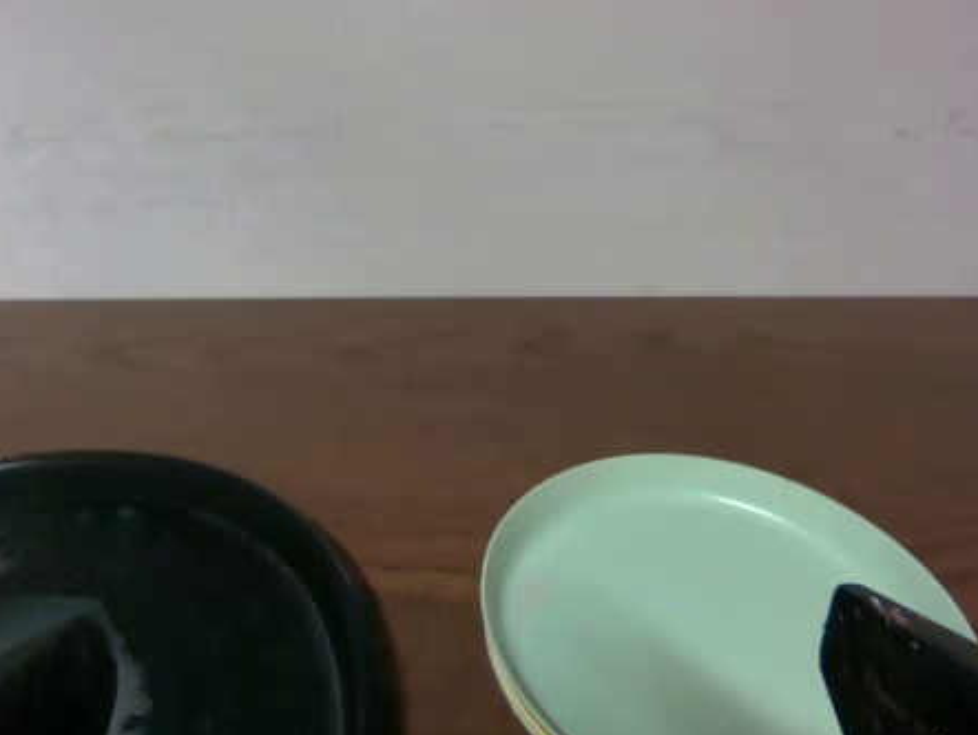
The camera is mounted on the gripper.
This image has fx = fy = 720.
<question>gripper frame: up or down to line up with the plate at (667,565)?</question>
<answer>To aim directly at the plate at (667,565), the end effector must shift, in its own frame, down.</answer>
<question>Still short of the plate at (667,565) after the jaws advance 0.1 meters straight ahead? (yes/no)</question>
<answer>yes</answer>
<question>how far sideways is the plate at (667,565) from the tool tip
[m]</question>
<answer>The lateral offset of the plate at (667,565) from the gripper fingertips is 0.099 meters to the right.</answer>
